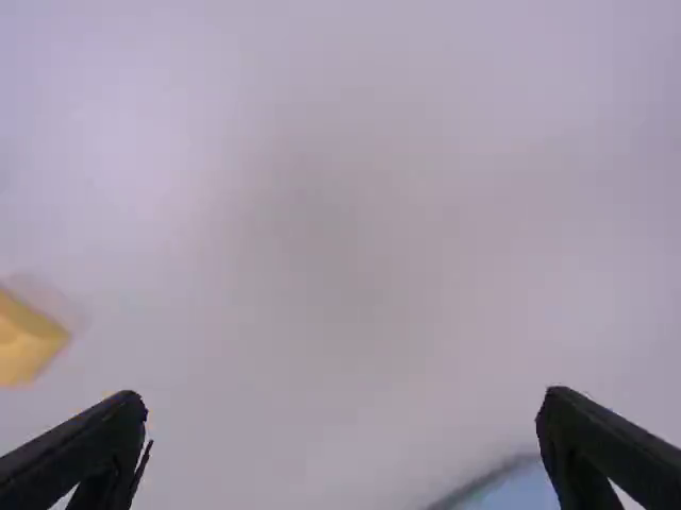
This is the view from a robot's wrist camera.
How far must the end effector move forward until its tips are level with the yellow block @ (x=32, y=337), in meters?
0.096 meters
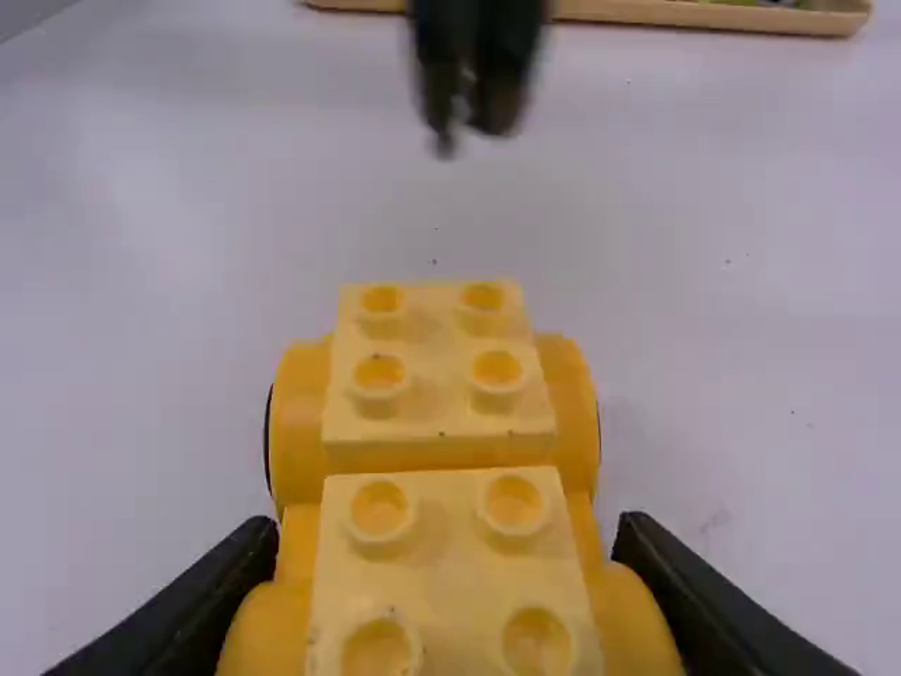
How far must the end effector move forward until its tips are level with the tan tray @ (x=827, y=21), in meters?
0.331 meters
